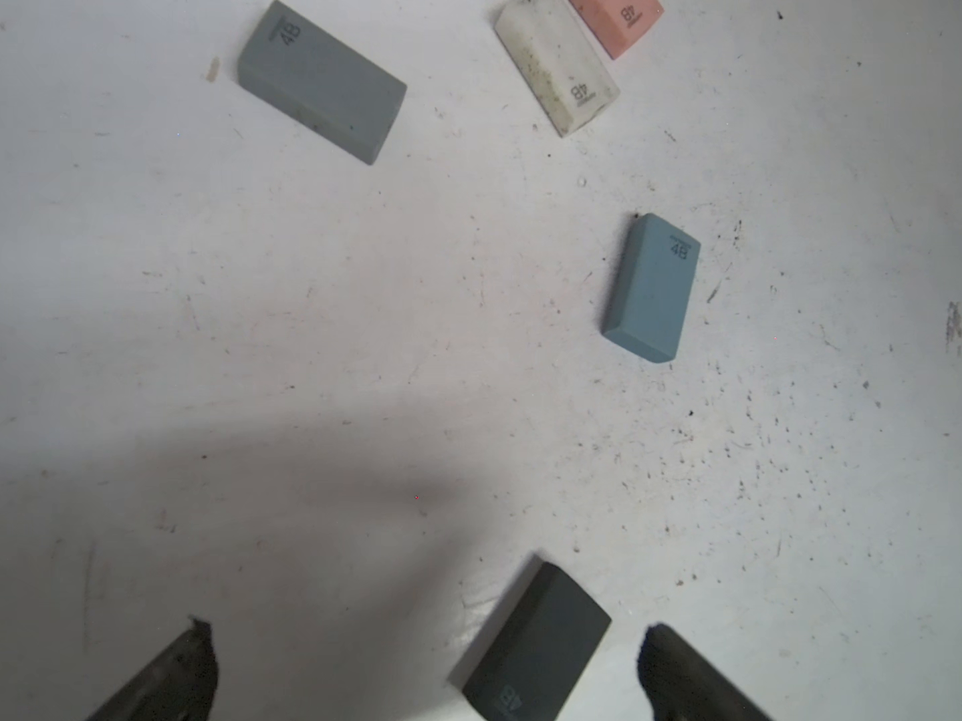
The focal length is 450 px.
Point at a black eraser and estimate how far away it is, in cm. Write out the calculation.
Position in the image: (536, 667)
Edge pixels: (498, 633), (575, 683)
Size in the image = sqrt((575 - 498)^2 + (683 - 633)^2) = 92 px
Real size: about 2.6 cm
Distance = focal length * real size / size in the image = 450 * 2.6 / 92 = 12.7 cm
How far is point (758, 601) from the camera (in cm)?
16.5
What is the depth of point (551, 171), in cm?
16.2
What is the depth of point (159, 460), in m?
0.118
